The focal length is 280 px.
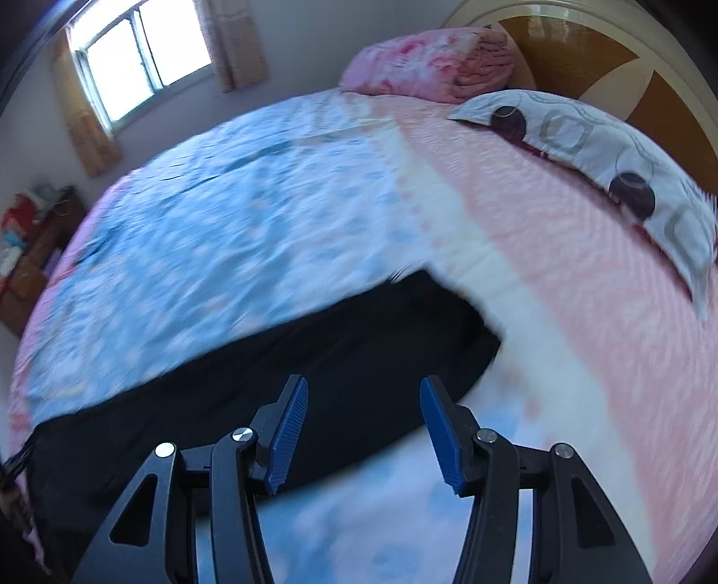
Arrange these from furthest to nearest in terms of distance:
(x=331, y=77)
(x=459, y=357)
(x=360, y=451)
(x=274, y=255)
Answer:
(x=331, y=77), (x=274, y=255), (x=459, y=357), (x=360, y=451)

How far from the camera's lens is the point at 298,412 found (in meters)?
0.10

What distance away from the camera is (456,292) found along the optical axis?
22.6 centimetres

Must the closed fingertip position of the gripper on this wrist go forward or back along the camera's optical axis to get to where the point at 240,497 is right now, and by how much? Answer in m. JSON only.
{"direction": "back", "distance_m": 0.082}

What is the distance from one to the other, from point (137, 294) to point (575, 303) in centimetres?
55.7

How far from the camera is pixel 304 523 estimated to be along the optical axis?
0.14 meters

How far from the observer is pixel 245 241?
12.84 inches

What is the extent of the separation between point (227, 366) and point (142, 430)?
12.8 centimetres

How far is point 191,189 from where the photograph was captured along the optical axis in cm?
48.5

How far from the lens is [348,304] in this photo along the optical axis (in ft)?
0.81

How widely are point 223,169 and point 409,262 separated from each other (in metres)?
0.51

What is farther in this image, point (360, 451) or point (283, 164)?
point (283, 164)

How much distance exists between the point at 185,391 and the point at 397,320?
0.21m

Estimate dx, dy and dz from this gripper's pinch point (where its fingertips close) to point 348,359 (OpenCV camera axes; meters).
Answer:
(-0.012, 0.004, 0.086)

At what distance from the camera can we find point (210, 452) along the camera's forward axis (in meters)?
0.07

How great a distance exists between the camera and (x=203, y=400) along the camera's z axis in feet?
0.69

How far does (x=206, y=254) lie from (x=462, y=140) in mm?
463

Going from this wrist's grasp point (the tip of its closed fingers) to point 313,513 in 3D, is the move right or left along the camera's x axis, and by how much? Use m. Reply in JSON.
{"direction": "left", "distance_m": 0.034}

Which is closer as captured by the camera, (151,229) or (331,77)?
(151,229)

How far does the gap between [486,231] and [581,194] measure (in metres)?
0.21

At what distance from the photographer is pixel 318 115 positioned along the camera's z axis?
612 mm

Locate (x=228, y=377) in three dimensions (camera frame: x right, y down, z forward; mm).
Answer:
(-119, 62, 221)

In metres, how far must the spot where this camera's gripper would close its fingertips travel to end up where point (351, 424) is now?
0.07

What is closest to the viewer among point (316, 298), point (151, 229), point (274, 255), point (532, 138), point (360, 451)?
point (360, 451)

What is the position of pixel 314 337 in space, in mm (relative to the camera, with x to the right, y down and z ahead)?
(-40, 25, 233)

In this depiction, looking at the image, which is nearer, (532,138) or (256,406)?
(256,406)

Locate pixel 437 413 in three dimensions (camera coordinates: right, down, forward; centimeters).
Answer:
(2.5, 3.5, 8.5)
